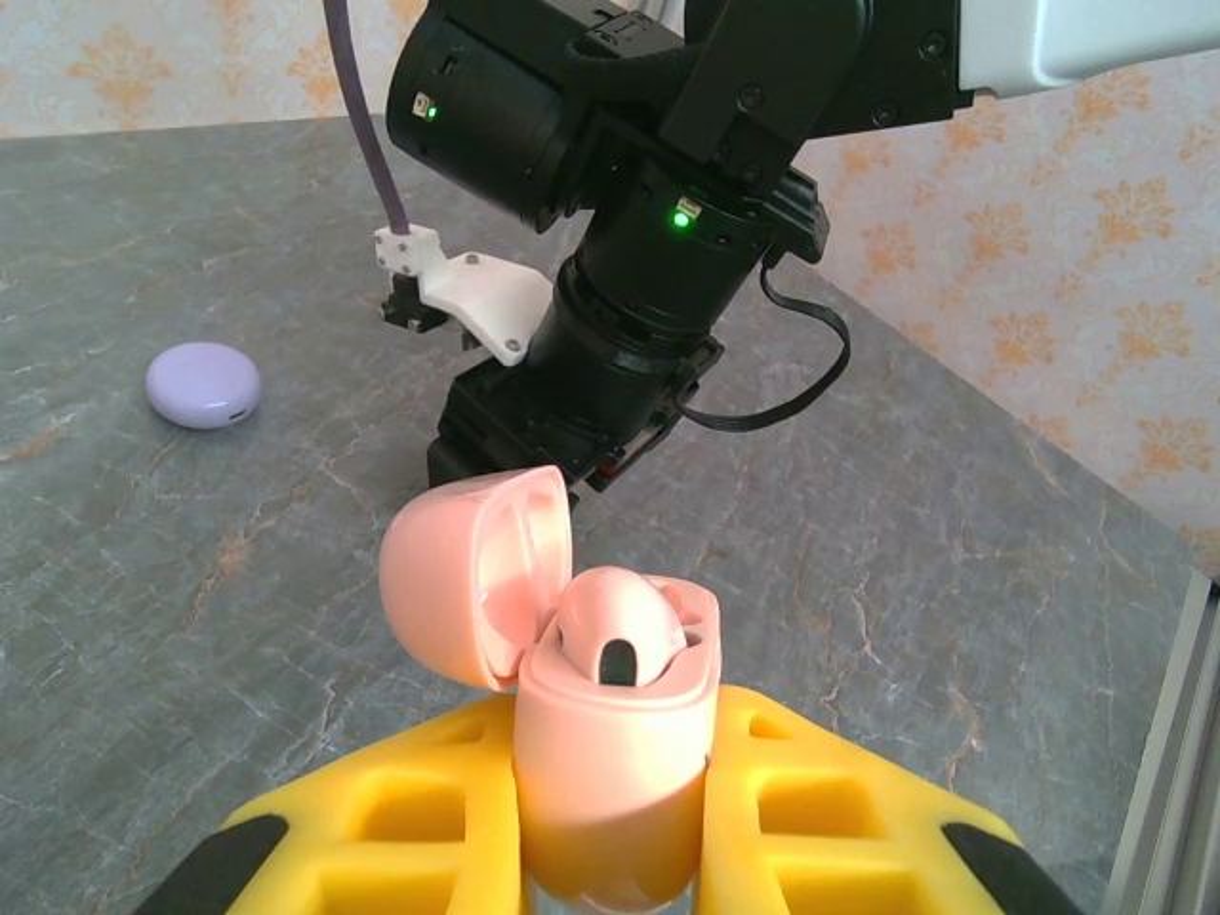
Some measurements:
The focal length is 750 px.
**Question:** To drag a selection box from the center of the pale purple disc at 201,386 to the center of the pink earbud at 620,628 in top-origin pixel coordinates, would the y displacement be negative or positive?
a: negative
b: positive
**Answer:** b

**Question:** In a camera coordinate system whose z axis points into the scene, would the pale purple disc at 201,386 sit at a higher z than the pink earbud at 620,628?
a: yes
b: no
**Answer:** a

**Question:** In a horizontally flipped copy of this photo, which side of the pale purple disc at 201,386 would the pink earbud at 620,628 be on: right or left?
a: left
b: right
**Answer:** a

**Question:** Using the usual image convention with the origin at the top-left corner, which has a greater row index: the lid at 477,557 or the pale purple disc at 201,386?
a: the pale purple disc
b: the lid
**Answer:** b

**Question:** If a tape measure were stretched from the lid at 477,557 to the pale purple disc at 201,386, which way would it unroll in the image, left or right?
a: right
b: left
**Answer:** b

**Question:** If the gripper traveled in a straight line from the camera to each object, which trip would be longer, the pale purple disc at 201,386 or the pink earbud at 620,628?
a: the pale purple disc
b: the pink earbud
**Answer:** a

